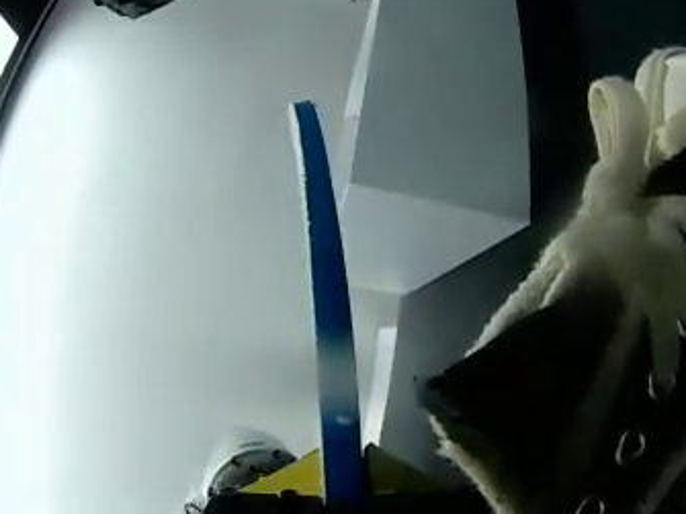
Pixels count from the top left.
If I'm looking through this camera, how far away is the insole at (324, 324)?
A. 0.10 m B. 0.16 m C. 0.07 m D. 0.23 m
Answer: A.
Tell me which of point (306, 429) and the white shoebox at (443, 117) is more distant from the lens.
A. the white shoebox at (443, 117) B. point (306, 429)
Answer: B.
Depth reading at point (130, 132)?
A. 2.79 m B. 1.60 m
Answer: B.
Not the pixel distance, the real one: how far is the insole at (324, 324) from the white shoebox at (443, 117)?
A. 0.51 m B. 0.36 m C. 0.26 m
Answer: C.
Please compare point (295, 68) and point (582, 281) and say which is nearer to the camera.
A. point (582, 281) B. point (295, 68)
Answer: A.
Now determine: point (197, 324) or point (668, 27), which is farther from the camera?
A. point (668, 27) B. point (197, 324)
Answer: B.
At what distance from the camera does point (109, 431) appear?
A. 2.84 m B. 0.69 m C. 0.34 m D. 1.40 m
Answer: D.
